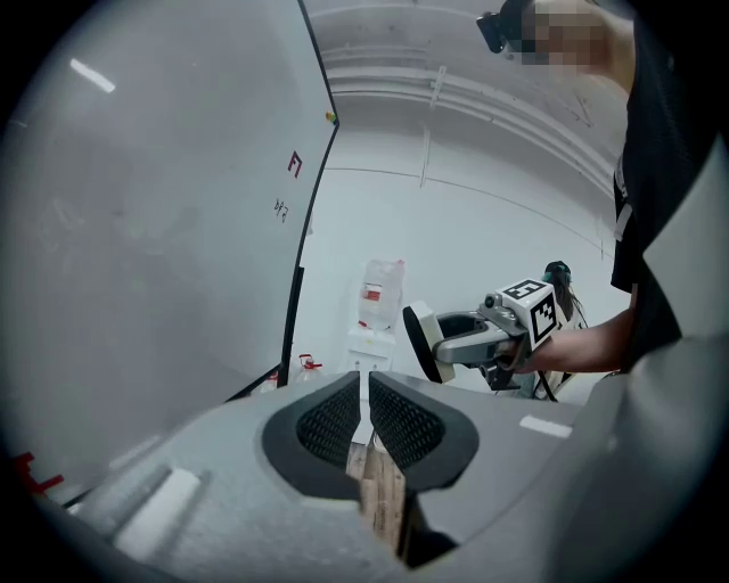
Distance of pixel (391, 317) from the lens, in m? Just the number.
1.170
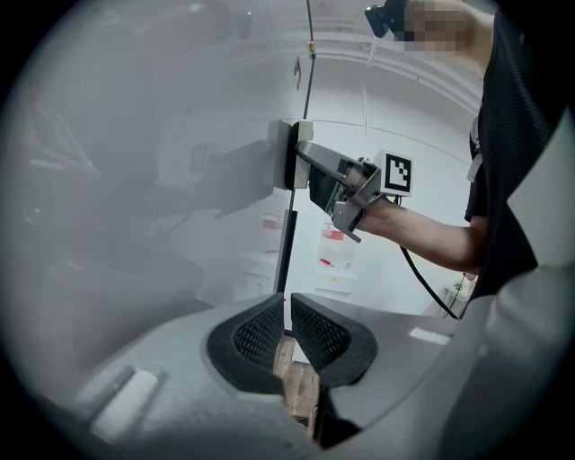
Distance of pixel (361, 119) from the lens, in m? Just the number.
1.020
